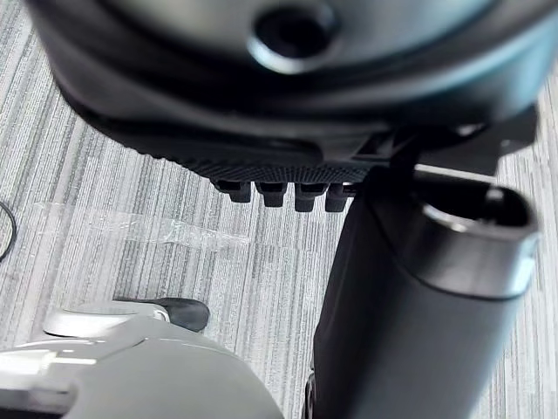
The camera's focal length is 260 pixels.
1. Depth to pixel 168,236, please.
0.589m
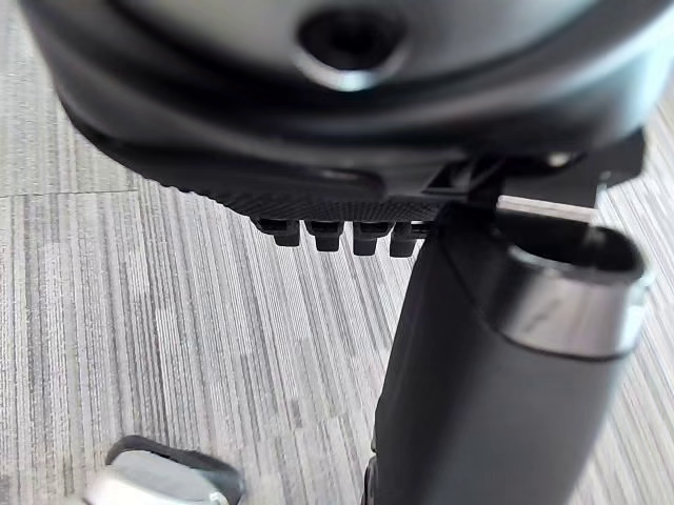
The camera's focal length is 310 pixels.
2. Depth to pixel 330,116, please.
0.048m
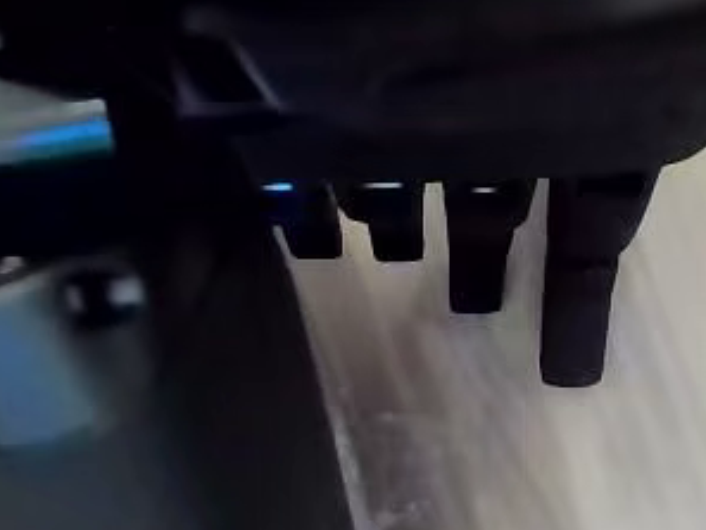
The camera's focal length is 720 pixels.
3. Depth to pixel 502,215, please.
0.129m
